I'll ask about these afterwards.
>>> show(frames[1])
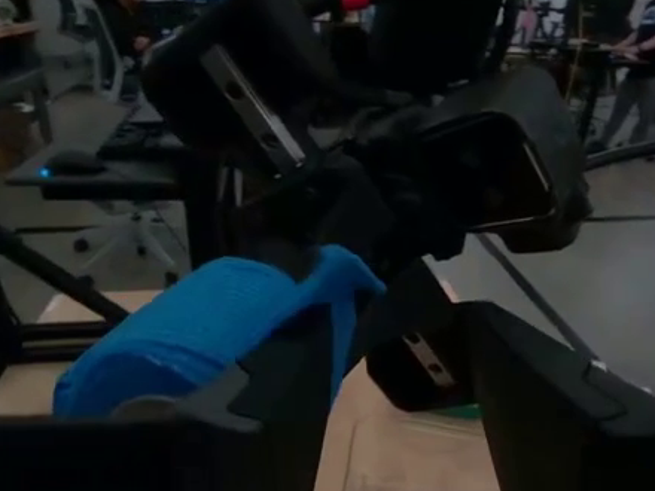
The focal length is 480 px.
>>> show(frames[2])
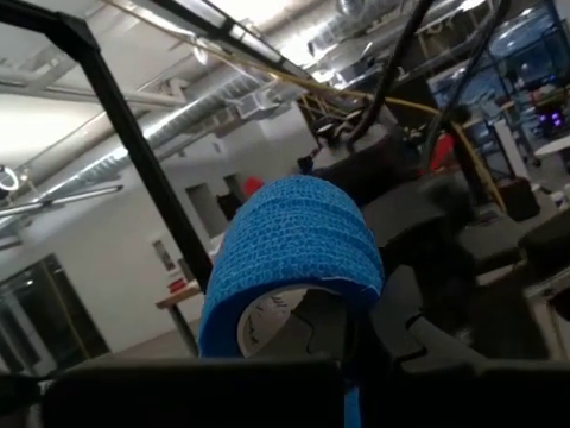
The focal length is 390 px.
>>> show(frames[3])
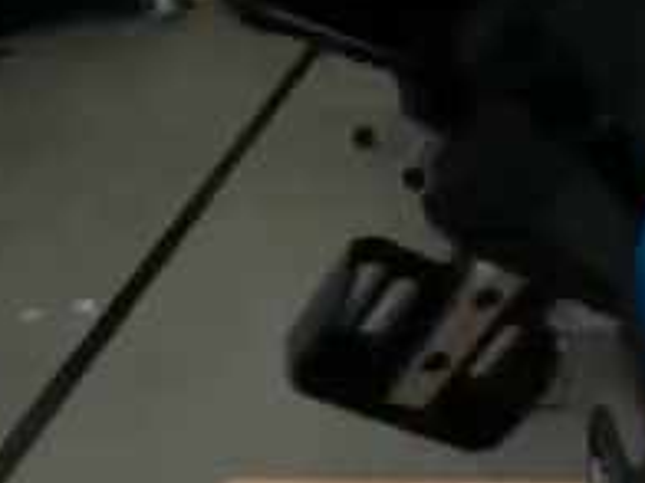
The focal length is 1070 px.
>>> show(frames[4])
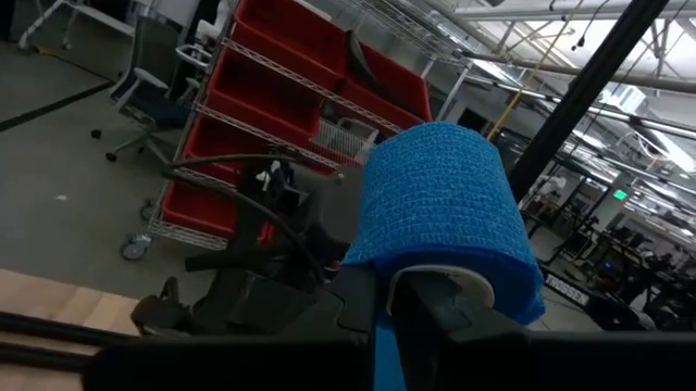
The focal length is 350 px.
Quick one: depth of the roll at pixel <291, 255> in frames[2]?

Its depth is about 88 mm.

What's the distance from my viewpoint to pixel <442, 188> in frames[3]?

It's 199 mm away.

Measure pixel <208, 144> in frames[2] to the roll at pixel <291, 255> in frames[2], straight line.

I get 5691 mm.

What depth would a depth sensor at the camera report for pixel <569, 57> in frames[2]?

Pixel <569, 57> in frames[2] sits about 4267 mm away.

